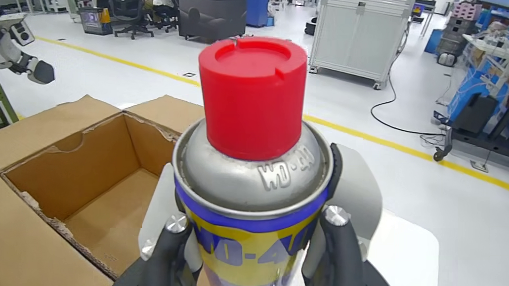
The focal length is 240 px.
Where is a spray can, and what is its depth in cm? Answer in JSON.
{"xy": [253, 120], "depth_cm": 6.8}
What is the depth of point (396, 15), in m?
2.30
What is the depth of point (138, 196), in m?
0.51
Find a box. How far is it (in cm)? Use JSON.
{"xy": [12, 228], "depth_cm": 26.9}
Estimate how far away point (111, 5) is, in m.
3.56
